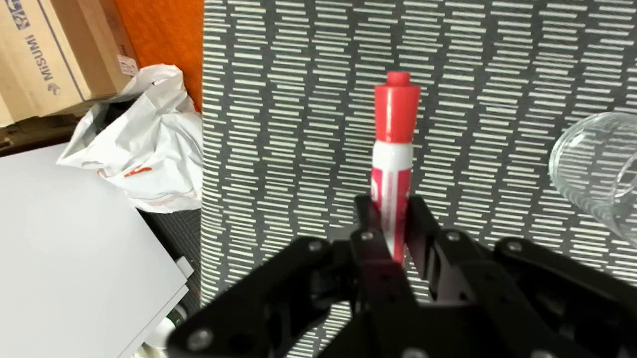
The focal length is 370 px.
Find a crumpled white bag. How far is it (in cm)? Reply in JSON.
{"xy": [155, 144], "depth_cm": 77.5}
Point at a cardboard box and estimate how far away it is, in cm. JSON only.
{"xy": [50, 54], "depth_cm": 73.2}
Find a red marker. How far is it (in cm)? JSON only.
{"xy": [395, 114], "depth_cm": 14.8}
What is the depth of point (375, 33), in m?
0.293
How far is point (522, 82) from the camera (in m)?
0.290
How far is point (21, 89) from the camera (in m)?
0.761
